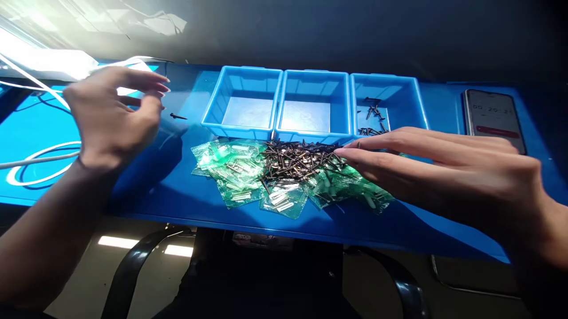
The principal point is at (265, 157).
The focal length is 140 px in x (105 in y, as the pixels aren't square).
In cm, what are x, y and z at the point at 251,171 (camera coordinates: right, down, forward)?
(-2.0, 2.6, 20.2)

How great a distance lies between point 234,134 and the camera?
8.77 inches

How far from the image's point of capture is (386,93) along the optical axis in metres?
0.240

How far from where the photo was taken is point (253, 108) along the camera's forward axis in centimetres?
24.5

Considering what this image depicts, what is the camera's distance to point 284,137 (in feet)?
0.734

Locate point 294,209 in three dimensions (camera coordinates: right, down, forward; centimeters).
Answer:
(4.0, 9.2, 19.0)

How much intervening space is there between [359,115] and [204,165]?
0.911ft

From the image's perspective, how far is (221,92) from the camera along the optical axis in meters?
0.213

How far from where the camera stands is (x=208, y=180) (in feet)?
0.683

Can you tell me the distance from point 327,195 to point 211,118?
0.217 m

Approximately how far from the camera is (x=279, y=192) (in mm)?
196

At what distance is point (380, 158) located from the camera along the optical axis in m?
0.108

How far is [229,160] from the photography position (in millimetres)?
202

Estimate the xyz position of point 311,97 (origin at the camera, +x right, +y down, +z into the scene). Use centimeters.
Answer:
(8.7, -15.3, 26.4)
